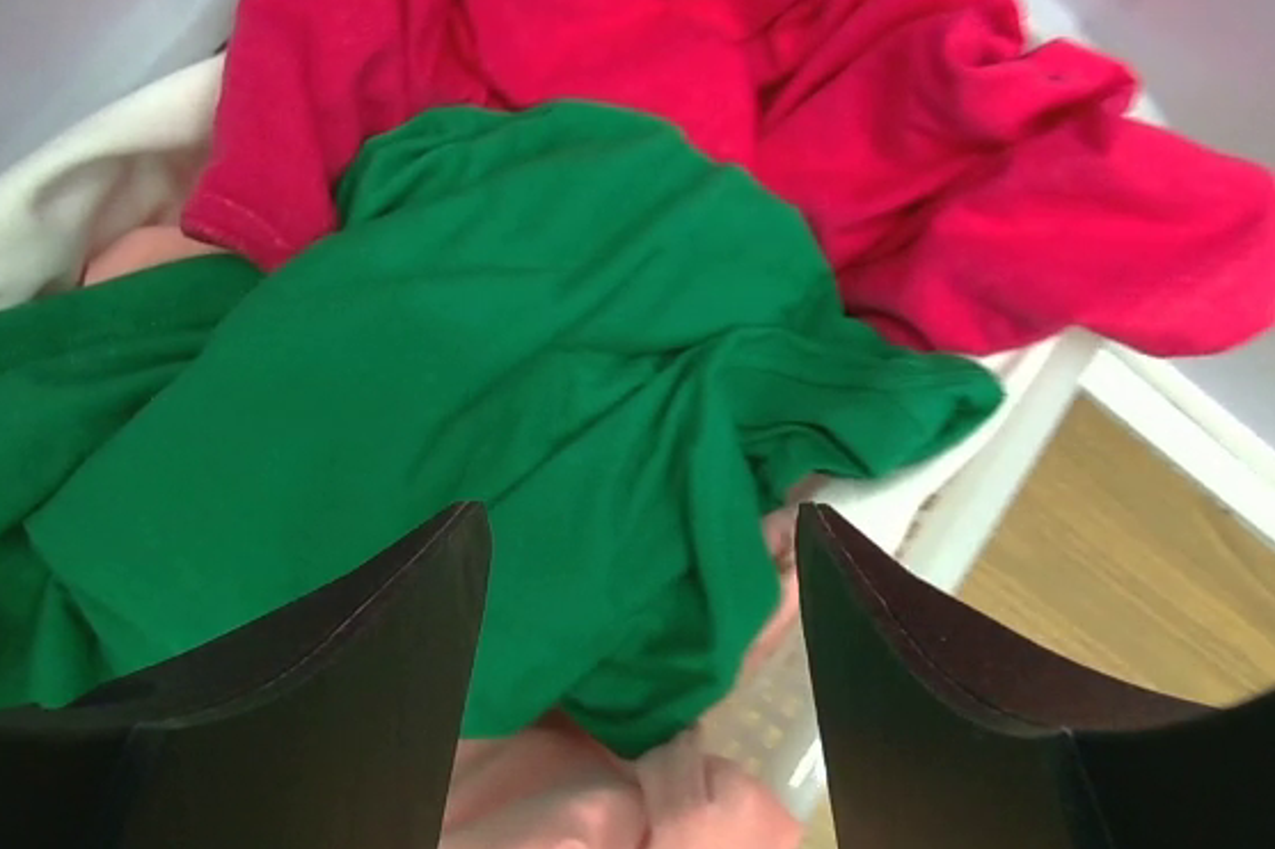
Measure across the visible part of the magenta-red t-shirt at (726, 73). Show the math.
Real span ~ 25.2 cm
Edges: (238, 14), (1160, 127)
Apparent span = sqrt((1160 - 238)**2 + (127 - 14)**2) = 929 px
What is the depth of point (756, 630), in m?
0.26
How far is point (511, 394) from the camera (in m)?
0.24
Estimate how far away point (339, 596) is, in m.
0.10
